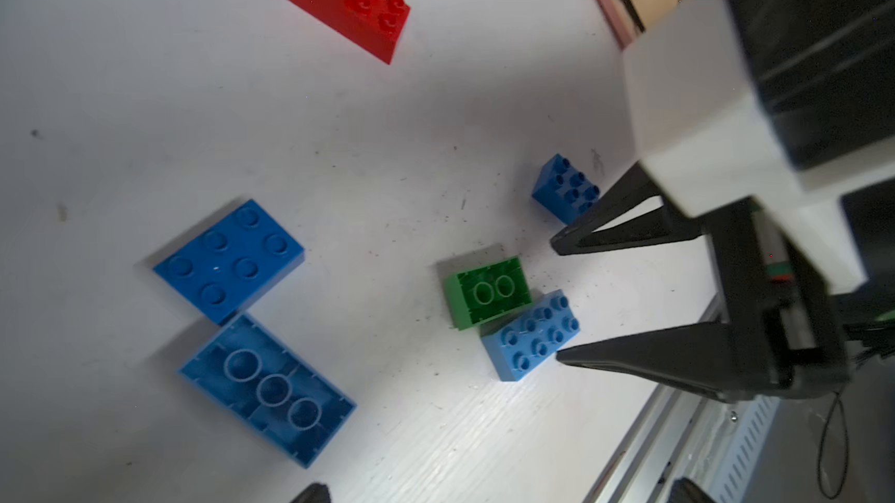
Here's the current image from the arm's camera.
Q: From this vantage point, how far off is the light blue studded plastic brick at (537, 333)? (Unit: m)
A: Approximately 0.228 metres
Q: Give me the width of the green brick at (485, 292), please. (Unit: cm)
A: Approximately 3.1 centimetres
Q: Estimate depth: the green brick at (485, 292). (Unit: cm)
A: Approximately 21.9 centimetres
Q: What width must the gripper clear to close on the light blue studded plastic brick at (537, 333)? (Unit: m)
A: Approximately 0.032 metres
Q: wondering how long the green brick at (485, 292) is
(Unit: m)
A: Approximately 0.053 metres
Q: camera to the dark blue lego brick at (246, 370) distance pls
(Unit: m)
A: Approximately 0.152 metres
